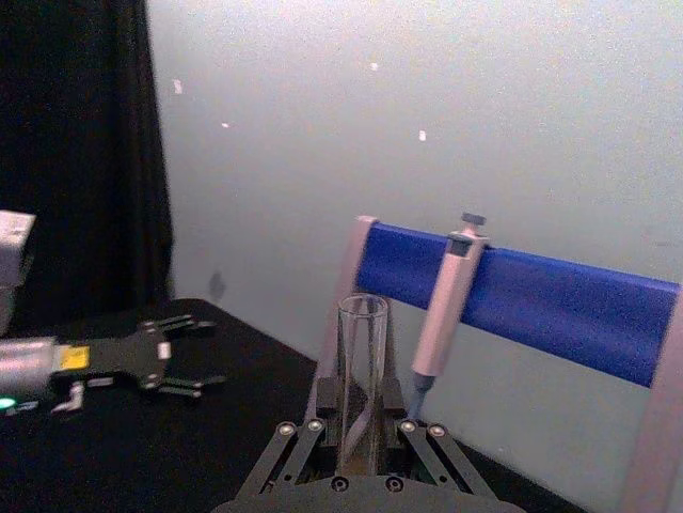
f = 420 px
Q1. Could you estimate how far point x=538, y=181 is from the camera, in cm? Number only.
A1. 41.4

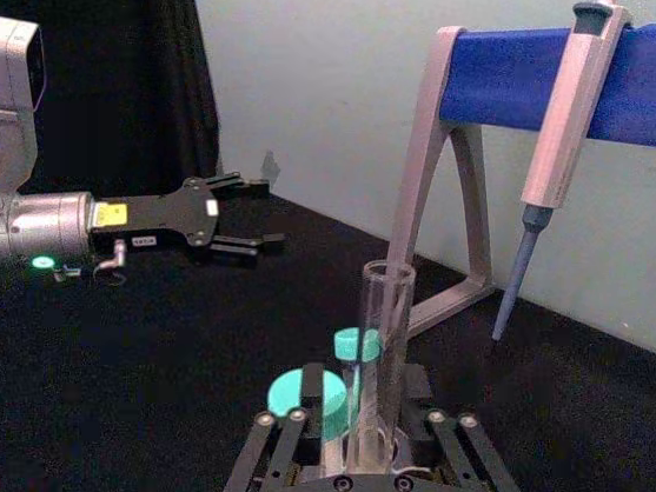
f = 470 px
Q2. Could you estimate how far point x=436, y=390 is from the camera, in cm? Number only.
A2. 37.4

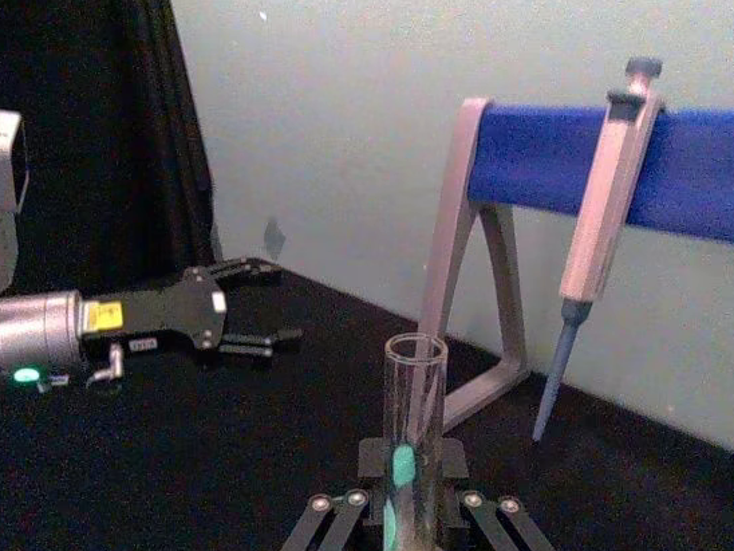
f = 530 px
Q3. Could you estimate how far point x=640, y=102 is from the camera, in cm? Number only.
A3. 27.5

